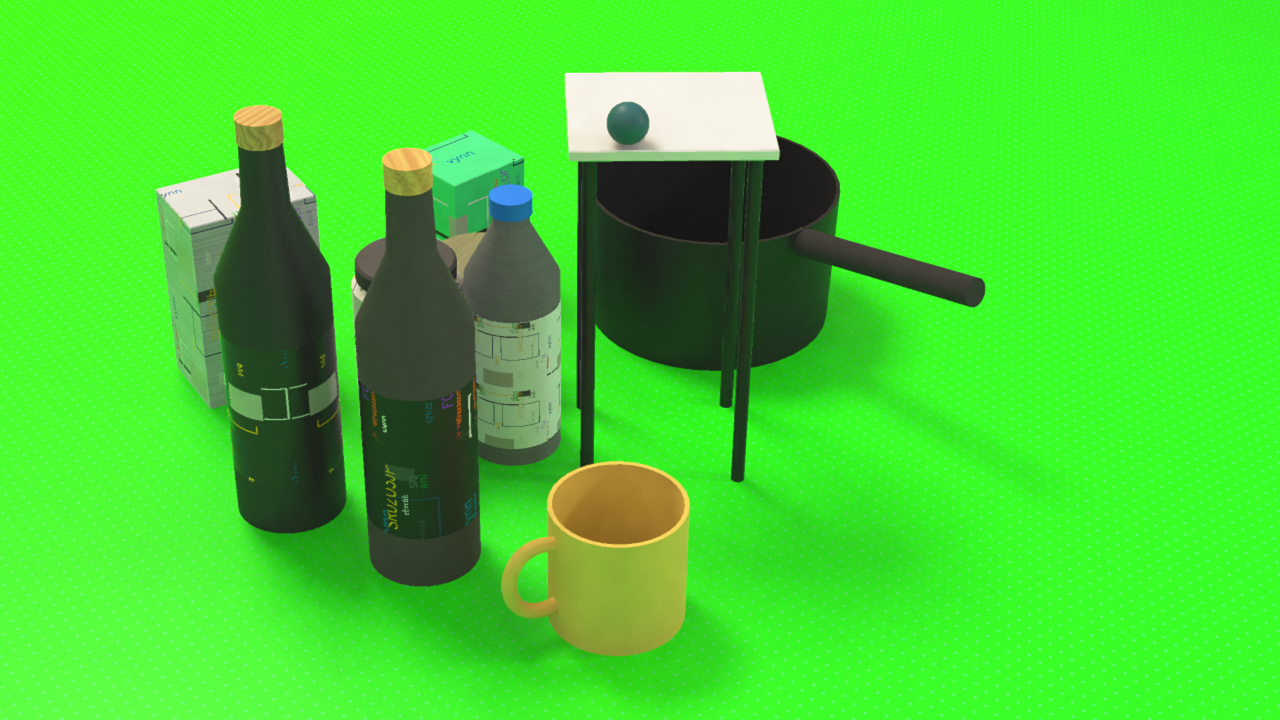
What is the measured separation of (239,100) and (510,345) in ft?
2.197

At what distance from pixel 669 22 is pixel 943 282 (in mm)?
790

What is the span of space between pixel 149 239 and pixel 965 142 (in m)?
0.758

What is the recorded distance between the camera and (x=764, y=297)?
1568 millimetres

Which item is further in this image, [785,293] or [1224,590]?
[785,293]

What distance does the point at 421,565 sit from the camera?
4.461 feet

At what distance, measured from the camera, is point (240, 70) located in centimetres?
203.6

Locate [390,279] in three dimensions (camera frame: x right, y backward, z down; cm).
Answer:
(-15.4, -126.4, -5.0)

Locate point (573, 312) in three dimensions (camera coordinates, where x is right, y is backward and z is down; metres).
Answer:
(-0.054, -1.666, -0.039)

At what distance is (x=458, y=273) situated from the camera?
4.799 ft

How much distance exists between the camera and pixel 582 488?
4.403 ft

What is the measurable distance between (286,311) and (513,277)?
16.8cm

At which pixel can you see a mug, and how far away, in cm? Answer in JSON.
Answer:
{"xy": [611, 578], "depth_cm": 128.1}

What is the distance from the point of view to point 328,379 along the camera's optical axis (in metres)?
1.371

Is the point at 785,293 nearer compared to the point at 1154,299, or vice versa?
the point at 785,293

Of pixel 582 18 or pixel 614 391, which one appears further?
pixel 582 18

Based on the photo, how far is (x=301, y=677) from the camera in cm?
129.2

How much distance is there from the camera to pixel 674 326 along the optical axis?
5.180ft
